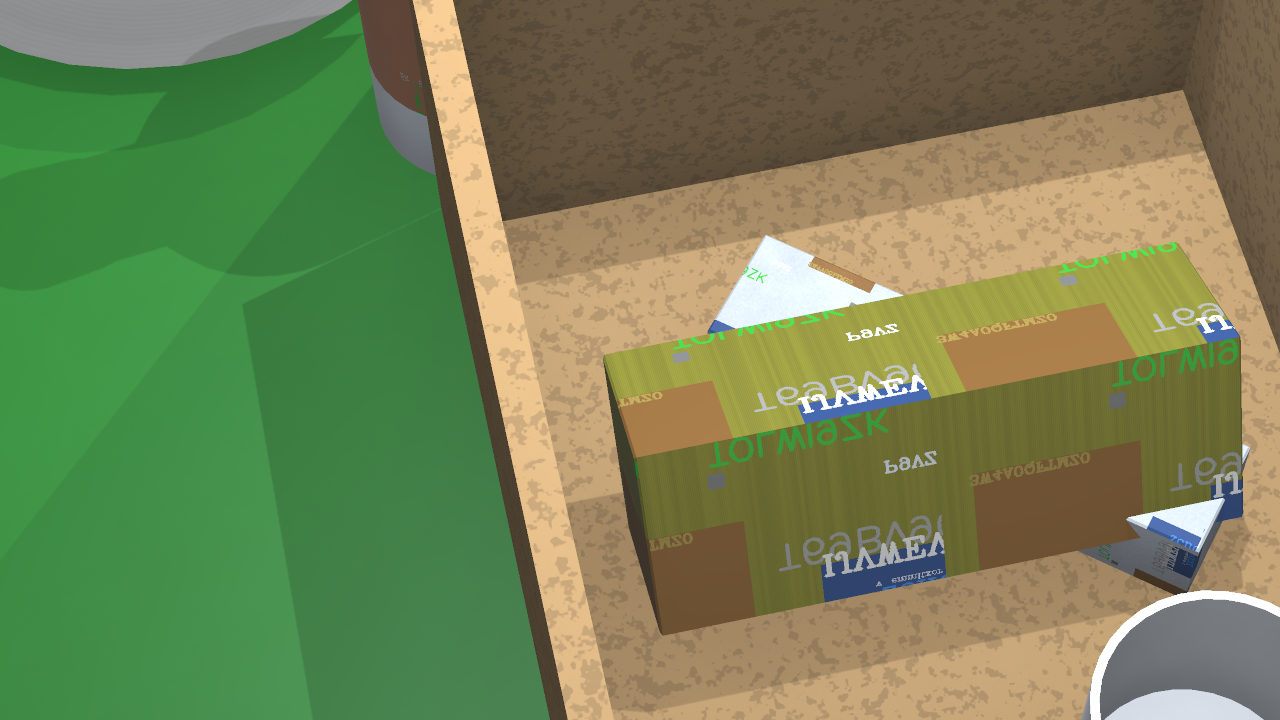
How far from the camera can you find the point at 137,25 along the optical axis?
45.70 inches

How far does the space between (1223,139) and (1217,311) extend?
0.13 meters

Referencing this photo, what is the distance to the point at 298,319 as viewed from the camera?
1.11 m

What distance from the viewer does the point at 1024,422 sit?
0.98 meters

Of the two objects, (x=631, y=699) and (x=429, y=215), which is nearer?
(x=631, y=699)

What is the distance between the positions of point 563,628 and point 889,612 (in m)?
0.21

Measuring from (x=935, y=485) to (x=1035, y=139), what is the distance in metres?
0.20

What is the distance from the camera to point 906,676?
1028 millimetres

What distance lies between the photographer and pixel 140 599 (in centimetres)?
105.3

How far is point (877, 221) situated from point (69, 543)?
32.0 centimetres

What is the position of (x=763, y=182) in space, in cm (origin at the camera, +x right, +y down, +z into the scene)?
(4.7, -6.7, 112.8)

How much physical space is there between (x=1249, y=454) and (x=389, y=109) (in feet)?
1.12

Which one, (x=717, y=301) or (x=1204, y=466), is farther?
(x=717, y=301)

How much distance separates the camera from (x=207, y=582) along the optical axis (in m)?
1.05

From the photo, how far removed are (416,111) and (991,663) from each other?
0.960 feet

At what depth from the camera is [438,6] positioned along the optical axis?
0.97m

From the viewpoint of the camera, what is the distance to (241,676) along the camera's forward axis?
3.403 ft

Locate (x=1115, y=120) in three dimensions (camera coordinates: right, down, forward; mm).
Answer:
(181, -91, 1138)

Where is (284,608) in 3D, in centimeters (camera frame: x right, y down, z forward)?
(-12.5, 8.7, 105.0)

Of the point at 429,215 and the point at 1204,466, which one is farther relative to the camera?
the point at 429,215

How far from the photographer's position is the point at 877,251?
1.11 m
